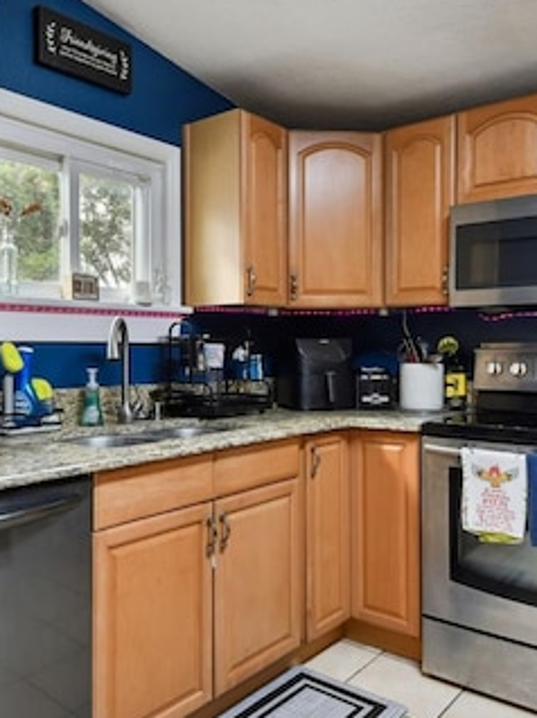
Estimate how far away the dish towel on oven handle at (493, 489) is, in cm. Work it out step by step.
Opposite edges: (492, 449), (492, 542)
Real size: about 30.4 cm
Apparent size = 542 - 449 = 93 px
Focal length: about 660 px
Distance from the camera = focal length * real size / apparent size = 660 * 30.4 / 93 = 215.7 cm
